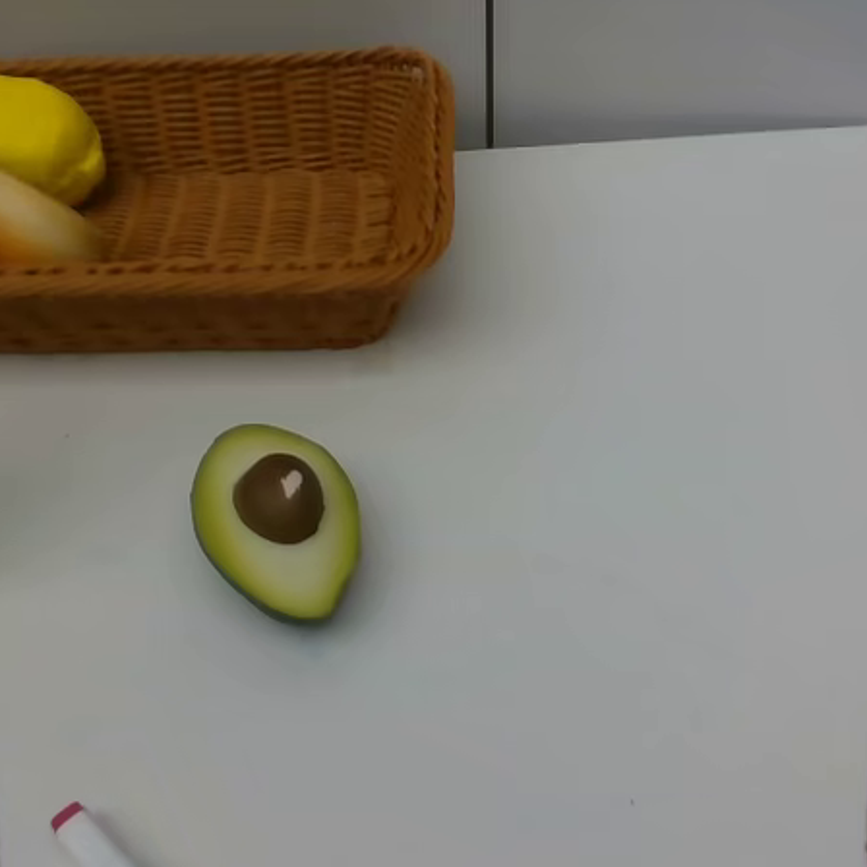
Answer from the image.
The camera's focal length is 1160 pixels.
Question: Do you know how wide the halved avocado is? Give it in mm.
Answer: roughly 72 mm

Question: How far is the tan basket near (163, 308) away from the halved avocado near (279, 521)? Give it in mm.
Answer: They're about 145 mm apart.

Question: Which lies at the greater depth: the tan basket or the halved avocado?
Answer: That's the tan basket.

